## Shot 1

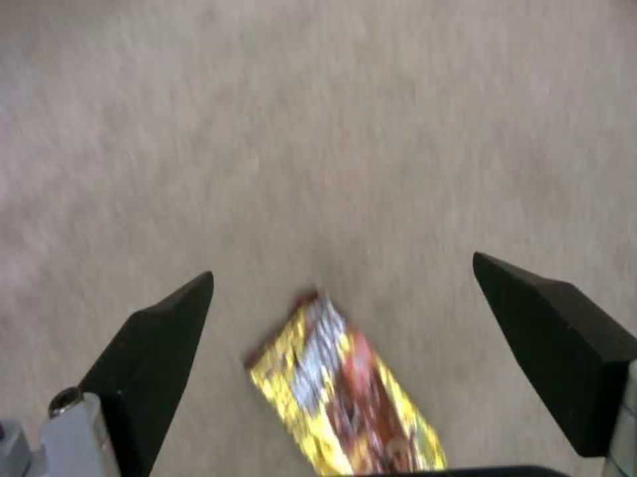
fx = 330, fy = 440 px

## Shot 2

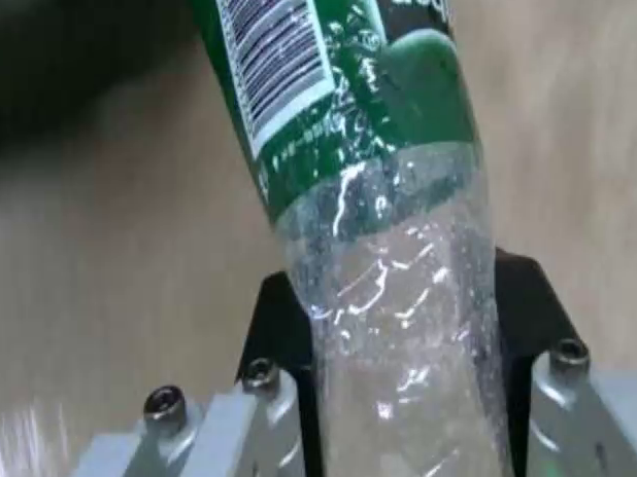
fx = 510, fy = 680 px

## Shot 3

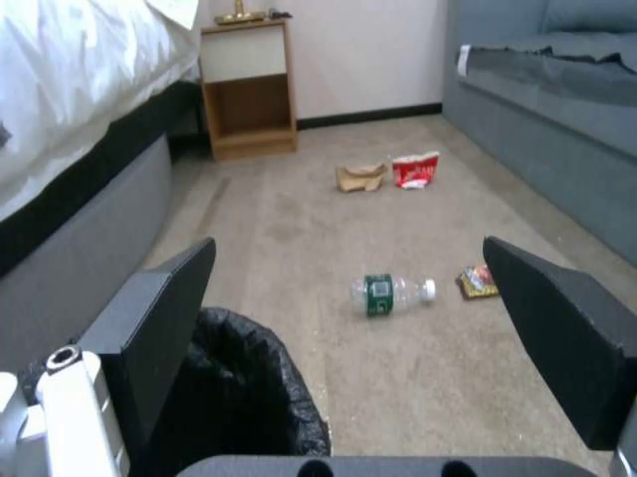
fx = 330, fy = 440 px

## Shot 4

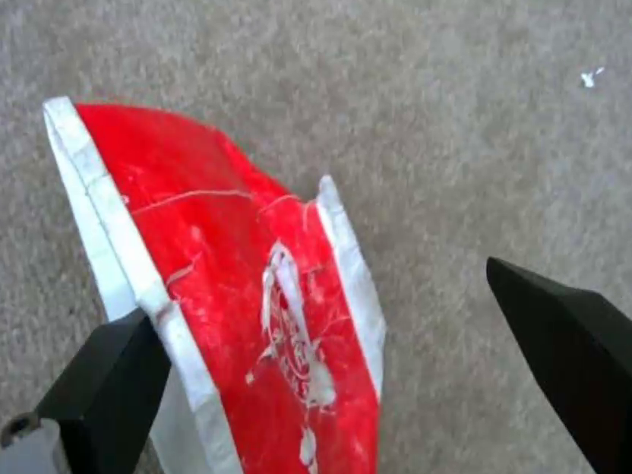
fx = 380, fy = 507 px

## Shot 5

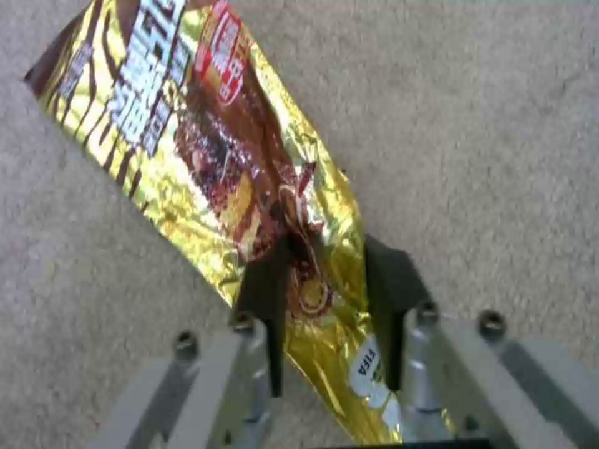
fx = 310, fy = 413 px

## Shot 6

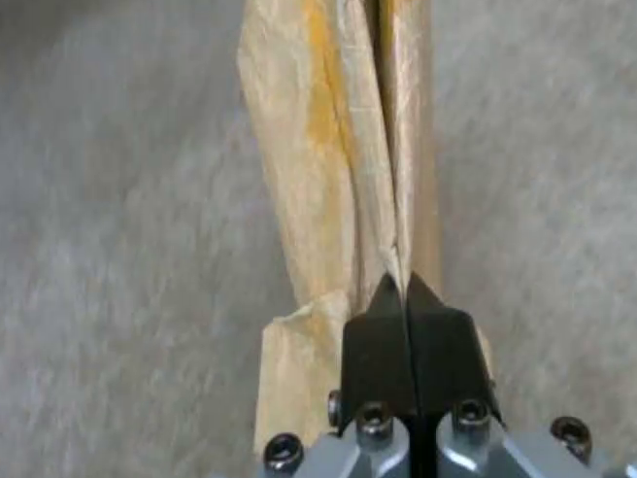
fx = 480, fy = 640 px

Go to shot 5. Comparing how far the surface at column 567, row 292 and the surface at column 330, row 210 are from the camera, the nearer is the surface at column 330, row 210.
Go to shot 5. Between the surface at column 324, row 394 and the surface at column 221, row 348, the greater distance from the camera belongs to the surface at column 324, row 394.
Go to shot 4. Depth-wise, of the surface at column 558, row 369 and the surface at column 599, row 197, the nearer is the surface at column 558, row 369.
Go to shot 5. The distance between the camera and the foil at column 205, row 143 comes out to 5.0 inches.
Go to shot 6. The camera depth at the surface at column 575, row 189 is 10.1 inches.
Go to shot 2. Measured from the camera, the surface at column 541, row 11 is 17.6 inches away.
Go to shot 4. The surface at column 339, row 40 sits 7.7 inches from the camera.
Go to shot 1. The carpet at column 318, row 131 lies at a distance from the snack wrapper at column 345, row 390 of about 6.8 inches.
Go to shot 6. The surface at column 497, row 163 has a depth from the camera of 10.4 inches.
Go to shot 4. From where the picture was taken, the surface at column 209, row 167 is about 4.8 inches away.
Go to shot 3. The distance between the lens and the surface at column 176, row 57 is 46.4 inches.
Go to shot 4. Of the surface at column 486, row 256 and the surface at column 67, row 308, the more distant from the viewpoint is the surface at column 486, row 256.
